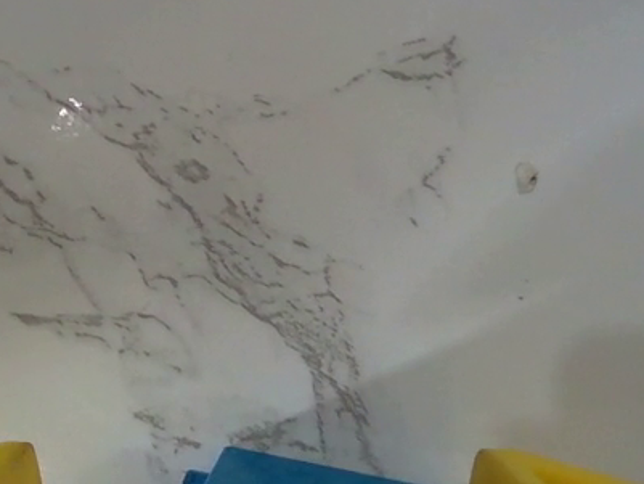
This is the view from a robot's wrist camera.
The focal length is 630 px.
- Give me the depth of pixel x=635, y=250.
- 110 mm.
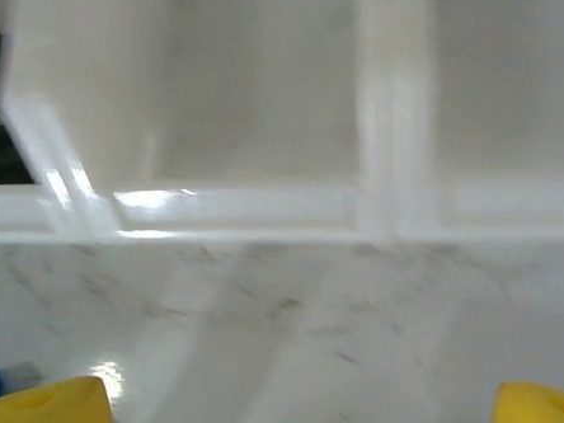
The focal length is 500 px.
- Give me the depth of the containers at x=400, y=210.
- 171 mm.
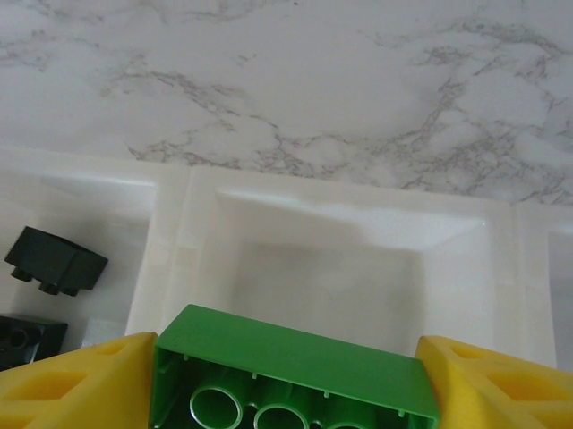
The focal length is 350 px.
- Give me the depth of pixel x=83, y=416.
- 60 mm.
